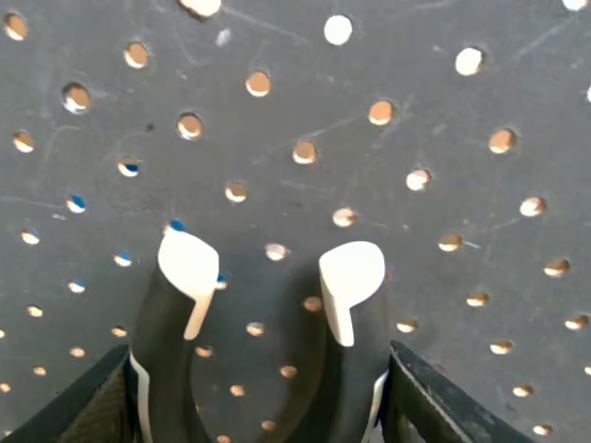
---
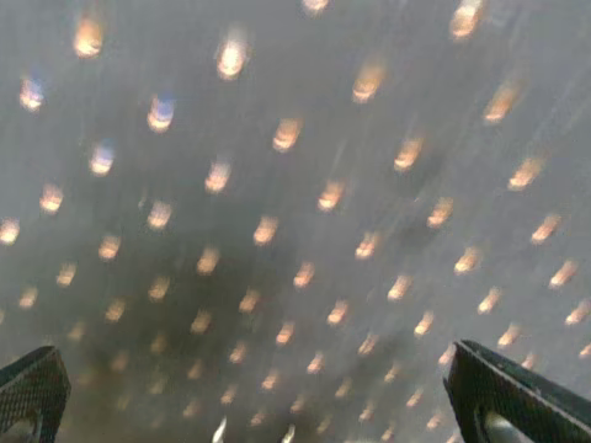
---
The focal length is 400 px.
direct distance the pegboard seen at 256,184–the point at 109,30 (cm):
4
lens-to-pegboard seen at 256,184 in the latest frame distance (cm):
9
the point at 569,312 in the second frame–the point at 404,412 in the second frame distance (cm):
7
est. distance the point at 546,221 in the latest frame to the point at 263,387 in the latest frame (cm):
10
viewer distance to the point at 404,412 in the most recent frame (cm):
15
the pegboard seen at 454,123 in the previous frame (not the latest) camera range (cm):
9
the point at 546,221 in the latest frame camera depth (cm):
10
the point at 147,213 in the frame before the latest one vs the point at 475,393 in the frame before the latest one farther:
point at 475,393 in the frame before the latest one
